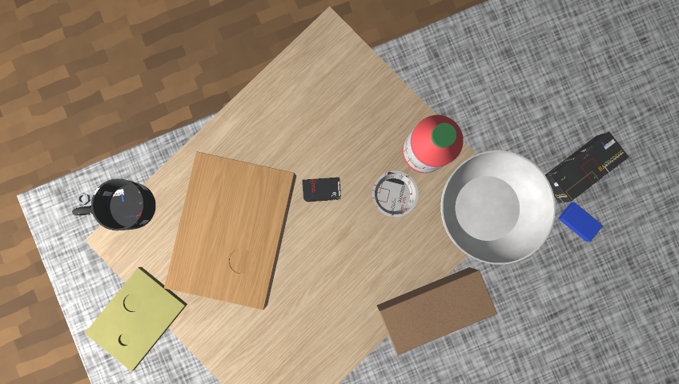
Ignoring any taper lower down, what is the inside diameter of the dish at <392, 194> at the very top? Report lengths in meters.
0.061
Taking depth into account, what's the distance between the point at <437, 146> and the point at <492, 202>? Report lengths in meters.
0.195
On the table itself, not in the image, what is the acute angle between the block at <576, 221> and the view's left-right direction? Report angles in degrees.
40
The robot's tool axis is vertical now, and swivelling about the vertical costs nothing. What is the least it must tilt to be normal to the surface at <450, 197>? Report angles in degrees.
53
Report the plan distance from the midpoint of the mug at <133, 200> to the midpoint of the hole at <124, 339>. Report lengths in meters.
0.198
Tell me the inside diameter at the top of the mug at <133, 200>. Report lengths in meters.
0.068
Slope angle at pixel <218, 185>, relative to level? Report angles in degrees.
0
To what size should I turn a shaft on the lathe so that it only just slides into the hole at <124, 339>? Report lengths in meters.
0.018
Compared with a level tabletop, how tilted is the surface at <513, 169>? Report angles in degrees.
58
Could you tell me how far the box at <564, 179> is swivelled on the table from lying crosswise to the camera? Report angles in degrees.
37
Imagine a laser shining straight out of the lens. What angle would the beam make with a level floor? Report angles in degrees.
87
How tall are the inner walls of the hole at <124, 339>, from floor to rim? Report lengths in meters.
0.009
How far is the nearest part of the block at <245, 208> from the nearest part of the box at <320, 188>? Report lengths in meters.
0.017
